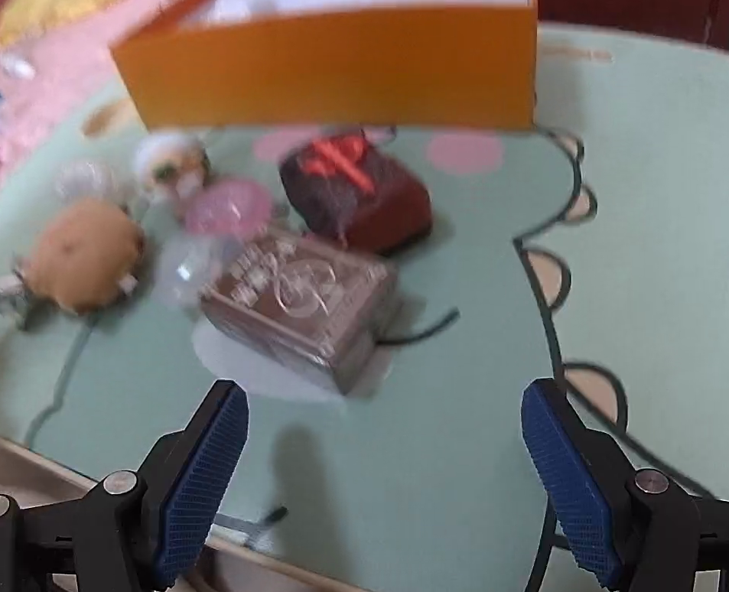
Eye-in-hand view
Is pixel (726, 472) located more distant from the camera compared to pixel (32, 112)? (Y/N) N
What's the range from the camera to pixel (456, 91)? (Unit: centimeters) 19.9 cm
How far away from the viewer does pixel (32, 269) sit? (Unit: centimeters) 17.1 cm
Tell me how far into the scene pixel (265, 417) sits, measured from the camera. (Unit: centimeters) 14.6 cm
If I drew a straight line from pixel (32, 269) to pixel (456, 91), how long would it be? (Unit: centimeters) 21.0 cm
How far off is pixel (628, 239) from whoever took this picture? (Unit: centimeters) 16.5 cm
What is the depth value of pixel (510, 278)? (Unit: centimeters) 16.4 cm
Please determine how far apart pixel (726, 472) and pixel (265, 417) are. (Unit: centimeters) 14.8 cm
